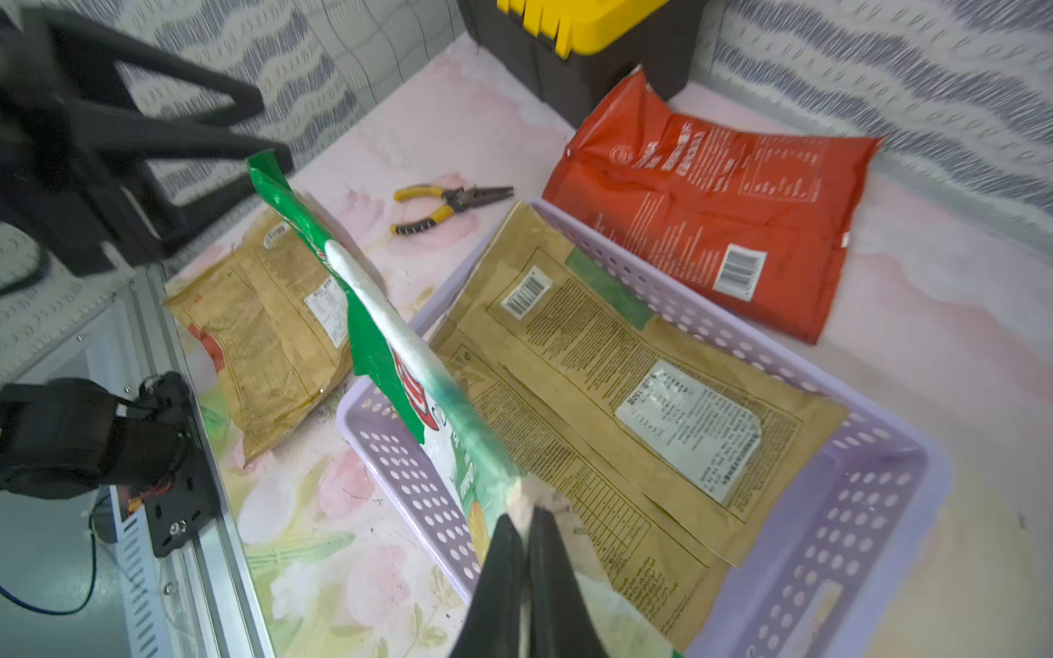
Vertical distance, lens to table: 35.1 cm.
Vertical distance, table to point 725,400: 5.8 cm.
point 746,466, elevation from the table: 6.8 cm.
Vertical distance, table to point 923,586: 0.0 cm.
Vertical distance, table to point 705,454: 5.5 cm.
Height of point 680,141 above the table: 1.7 cm.
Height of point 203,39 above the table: 15.7 cm.
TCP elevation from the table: 24.6 cm.
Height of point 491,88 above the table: 0.0 cm.
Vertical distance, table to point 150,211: 25.4 cm.
